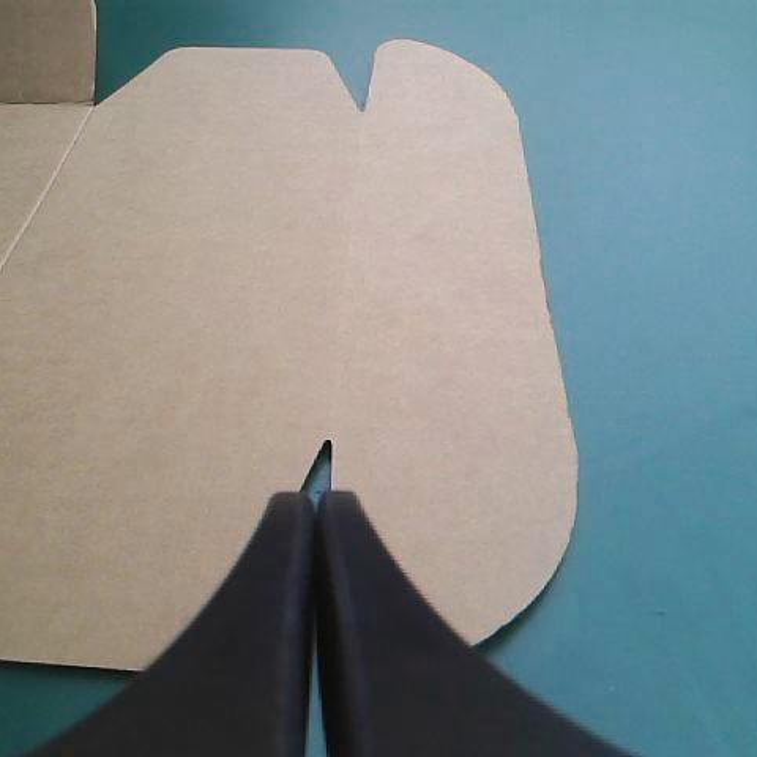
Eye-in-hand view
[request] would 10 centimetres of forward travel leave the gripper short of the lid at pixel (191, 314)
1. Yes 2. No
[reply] 1
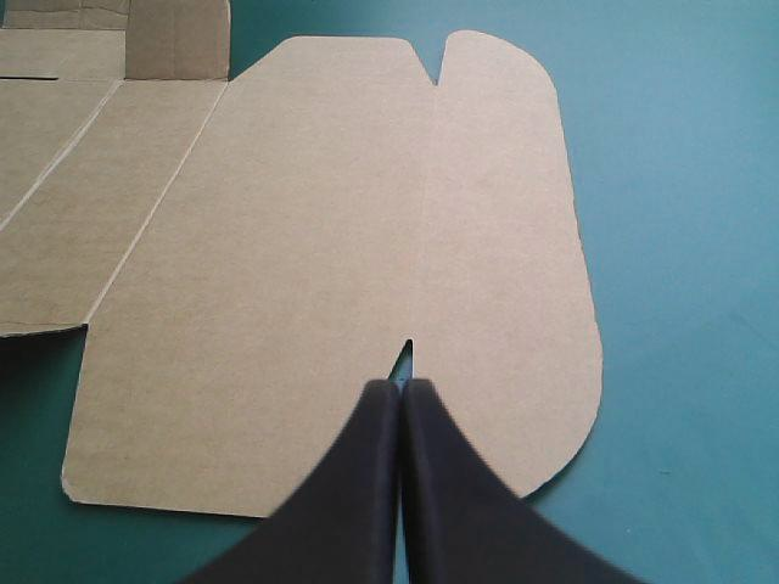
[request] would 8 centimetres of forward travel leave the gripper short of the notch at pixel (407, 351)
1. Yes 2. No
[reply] 1
